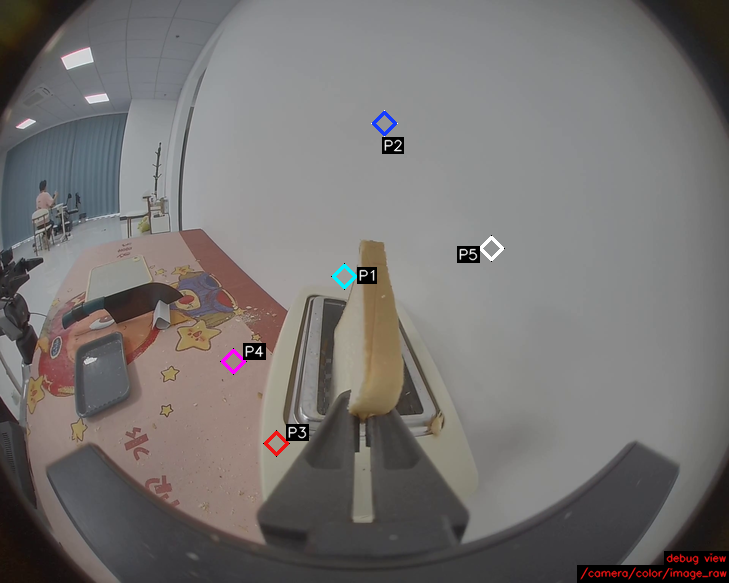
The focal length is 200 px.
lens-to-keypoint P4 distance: 10.5 inches
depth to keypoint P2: 8.0 inches
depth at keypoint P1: 11.6 inches
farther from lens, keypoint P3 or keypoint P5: keypoint P5
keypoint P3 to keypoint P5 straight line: 9.0 inches
